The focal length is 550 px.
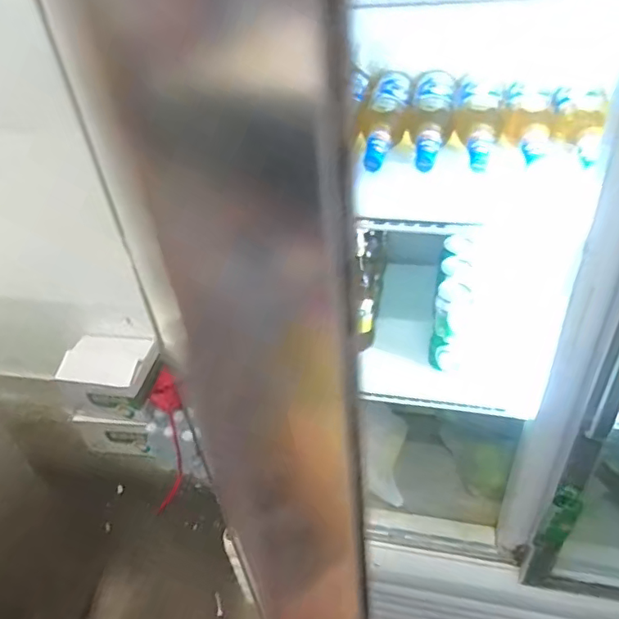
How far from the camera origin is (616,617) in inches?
45.66

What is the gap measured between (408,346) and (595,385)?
48.8cm

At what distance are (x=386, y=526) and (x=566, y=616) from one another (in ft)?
1.424

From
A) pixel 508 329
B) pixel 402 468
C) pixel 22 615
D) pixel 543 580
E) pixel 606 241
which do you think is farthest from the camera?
pixel 402 468

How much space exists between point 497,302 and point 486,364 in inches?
4.17

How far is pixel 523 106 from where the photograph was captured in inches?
33.26

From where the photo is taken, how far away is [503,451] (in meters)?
1.068

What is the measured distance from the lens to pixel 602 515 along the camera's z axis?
3.589 feet

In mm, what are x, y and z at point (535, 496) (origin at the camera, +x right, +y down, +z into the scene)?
(383, 317, 939)

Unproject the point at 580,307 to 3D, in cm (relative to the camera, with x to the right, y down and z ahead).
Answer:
(32.7, -0.2, 67.0)

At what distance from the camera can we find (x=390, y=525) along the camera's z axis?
1.174m

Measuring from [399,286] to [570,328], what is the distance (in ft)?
1.574

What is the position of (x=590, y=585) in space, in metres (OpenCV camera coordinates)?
(0.509, 0.500, 1.004)

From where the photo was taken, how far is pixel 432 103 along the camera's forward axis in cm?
85.8

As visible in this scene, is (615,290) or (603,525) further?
(603,525)

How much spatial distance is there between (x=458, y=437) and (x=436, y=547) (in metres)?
0.223

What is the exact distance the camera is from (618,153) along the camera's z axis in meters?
0.547

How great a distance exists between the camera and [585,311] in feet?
2.197

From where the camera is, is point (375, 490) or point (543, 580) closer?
point (543, 580)

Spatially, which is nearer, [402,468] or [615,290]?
[615,290]

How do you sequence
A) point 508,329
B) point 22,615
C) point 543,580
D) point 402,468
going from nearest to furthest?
point 508,329 → point 543,580 → point 22,615 → point 402,468

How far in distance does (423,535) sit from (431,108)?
814 mm

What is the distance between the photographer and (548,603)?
1.185 metres
